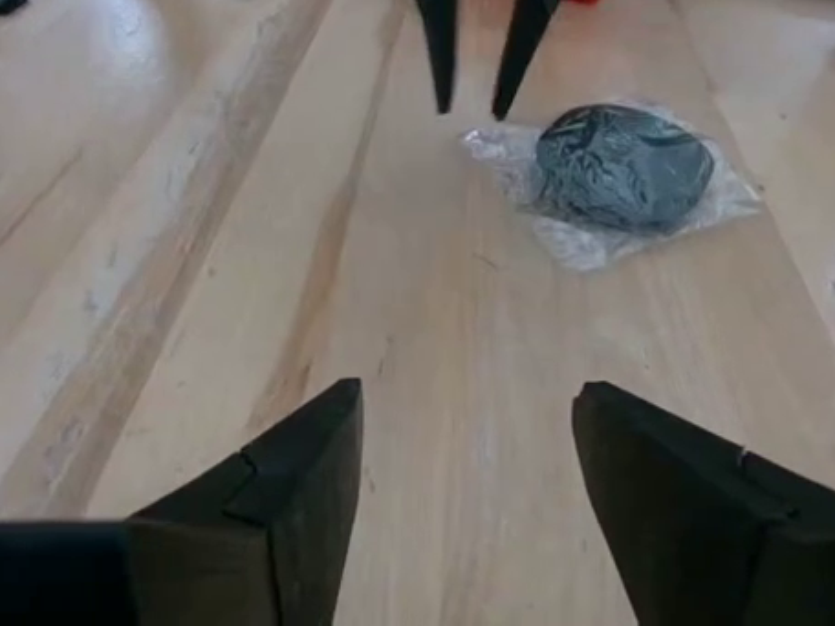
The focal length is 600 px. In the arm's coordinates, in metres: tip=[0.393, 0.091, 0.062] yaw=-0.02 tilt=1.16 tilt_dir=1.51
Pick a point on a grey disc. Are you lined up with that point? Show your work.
Grey disc: at (623, 161)
Spot straight below the gripper: (430, 547)
Error right in the picture ≈ 0.080 m
Error up in the picture ≈ 0.149 m
Picture right, in the arm's axes = (cos(yaw), sin(yaw)) = (cos(-0.02), sin(-0.02)) = (1.000, -0.020)
Picture up, in the arm's axes = (-sin(yaw), cos(yaw)) = (0.020, 1.000)
Move = error right × picture right + error up × picture up = 0.080 × (1.000, -0.020) + 0.149 × (0.020, 1.000) = (0.083, 0.147) m
Target = tip + move = (0.393, 0.091) + (0.083, 0.147) = (0.476, 0.238) m
Length of the move = √(0.083² + 0.147²) = 0.169 m
Lined up (within 0.02 m)? 0.169 ≥ 0.02, so no
